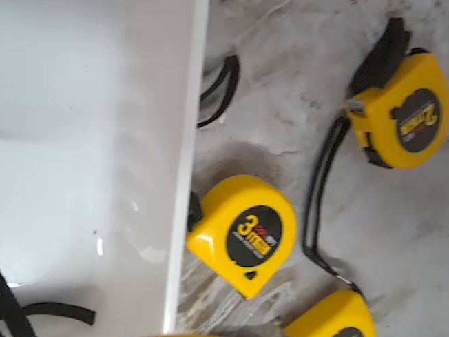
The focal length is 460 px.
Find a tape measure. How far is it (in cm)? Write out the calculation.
Location: (242, 221)
Edge pixels: (205, 195), (283, 263)
Apparent size = sqrt((283 - 205)^2 + (263 - 195)^2) = 103 px
Actual size: about 5.9 cm
Depth = focal length * actual size / apparent size = 460 * 5.9 / 103 = 26.3 cm
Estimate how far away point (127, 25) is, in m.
0.216
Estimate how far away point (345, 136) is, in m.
0.288
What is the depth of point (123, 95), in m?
0.224
